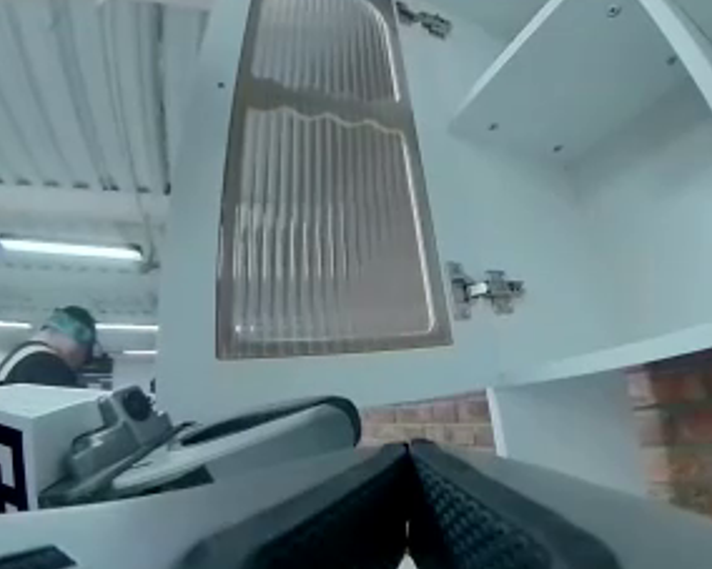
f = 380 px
[request] Farther one, the spot at pixel 688,31 or the spot at pixel 364,289?
[reply] The spot at pixel 364,289.
[request] Say the depth of the spot at pixel 367,129.
[reply] Roughly 40.7 cm.
[request] Need to know the nearer one: the spot at pixel 272,449 or the spot at pixel 562,387.
[reply] The spot at pixel 272,449.
[request] How far does the spot at pixel 221,459 lie from the point of view of this shot?
[reply] Roughly 14.6 cm.
